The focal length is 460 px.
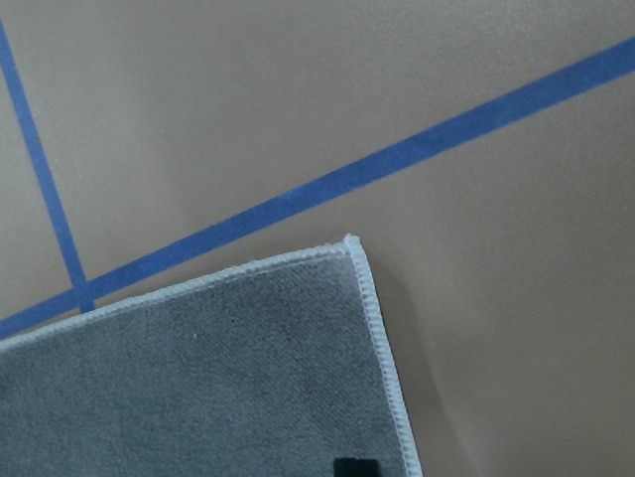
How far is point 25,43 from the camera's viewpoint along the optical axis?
0.780ft

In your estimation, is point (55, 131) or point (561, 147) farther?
point (55, 131)

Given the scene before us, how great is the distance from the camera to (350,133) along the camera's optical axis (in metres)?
0.178

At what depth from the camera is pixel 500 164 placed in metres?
0.159

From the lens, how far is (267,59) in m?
0.189

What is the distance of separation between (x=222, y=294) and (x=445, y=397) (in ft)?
0.322

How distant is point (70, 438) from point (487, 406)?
20.4cm

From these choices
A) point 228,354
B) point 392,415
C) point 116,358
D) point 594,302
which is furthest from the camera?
point 116,358

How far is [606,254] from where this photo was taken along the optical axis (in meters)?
0.149

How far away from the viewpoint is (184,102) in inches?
8.05

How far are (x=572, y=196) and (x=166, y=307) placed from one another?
169 mm

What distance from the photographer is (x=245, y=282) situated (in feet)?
0.627

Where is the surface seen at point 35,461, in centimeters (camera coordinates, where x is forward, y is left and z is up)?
(24.5, 15.2, -12.1)

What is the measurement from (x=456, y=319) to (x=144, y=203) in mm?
148

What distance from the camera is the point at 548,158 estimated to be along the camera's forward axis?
6.07 inches

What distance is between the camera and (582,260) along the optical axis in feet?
0.499

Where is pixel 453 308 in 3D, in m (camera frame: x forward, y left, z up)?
(0.168, -0.050, -0.026)

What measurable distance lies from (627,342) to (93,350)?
0.740ft

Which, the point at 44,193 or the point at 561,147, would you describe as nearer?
the point at 561,147

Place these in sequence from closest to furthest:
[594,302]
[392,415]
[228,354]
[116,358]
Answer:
[594,302] < [392,415] < [228,354] < [116,358]

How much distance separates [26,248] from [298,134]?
0.167 m

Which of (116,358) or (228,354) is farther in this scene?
(116,358)

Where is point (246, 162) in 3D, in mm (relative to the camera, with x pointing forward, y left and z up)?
(195, 30, 32)
